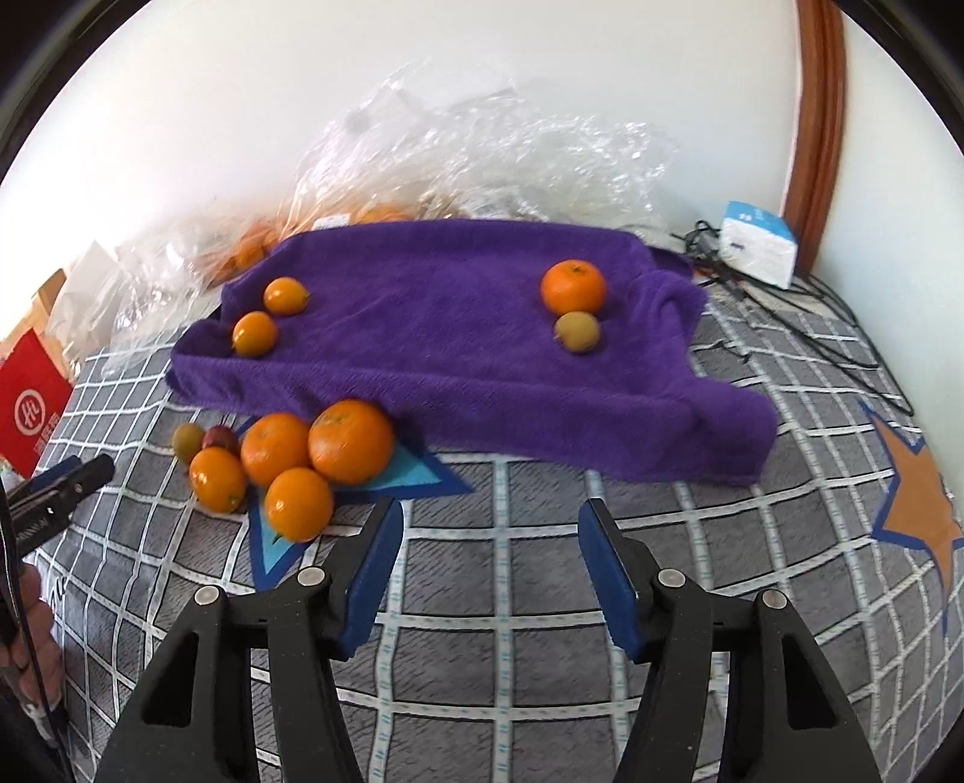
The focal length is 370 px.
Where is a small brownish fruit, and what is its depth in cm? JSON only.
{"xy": [577, 332], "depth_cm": 20.3}
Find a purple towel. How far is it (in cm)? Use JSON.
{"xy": [452, 356], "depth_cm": 21.7}
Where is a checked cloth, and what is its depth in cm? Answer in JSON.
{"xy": [531, 603], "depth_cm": 12.6}
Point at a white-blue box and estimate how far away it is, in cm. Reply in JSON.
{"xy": [757, 241], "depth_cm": 28.0}
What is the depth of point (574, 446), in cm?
16.0
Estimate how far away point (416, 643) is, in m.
0.116
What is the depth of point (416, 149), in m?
0.337
